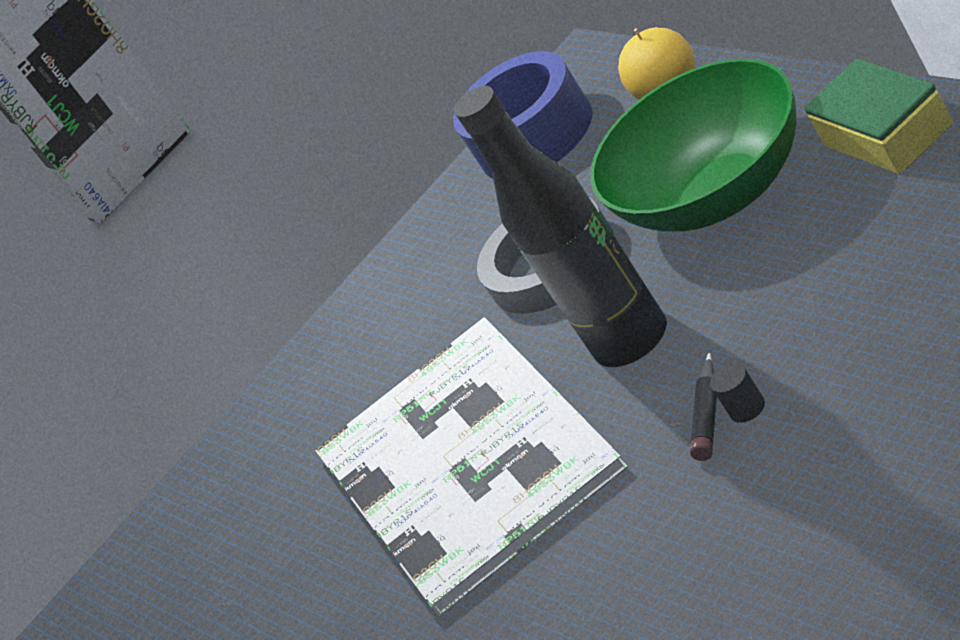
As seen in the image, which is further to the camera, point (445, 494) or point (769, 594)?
point (445, 494)

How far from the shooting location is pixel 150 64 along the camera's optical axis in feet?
14.133

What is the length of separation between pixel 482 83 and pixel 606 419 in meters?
0.426

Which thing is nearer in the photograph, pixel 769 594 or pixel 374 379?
pixel 769 594

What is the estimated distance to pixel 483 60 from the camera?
3698 millimetres

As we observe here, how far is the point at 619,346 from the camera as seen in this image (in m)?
1.676

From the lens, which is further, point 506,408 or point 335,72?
point 335,72

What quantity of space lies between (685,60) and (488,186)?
0.198m

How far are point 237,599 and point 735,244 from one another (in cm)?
44.4

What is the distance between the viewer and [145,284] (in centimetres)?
373.4

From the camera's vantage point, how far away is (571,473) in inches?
63.48

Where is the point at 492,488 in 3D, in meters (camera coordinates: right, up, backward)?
(0.009, -0.117, -1.644)

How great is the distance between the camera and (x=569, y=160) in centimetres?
191.6

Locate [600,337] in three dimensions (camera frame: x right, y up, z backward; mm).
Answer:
(85, -12, -1672)

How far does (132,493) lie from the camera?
3.325 meters

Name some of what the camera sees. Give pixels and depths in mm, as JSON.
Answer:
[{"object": "marker", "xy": [703, 415], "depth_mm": 1581}, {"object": "cap", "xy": [737, 393], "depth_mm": 1562}]

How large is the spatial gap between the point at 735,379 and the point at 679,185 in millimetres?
279

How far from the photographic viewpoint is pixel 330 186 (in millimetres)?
3659
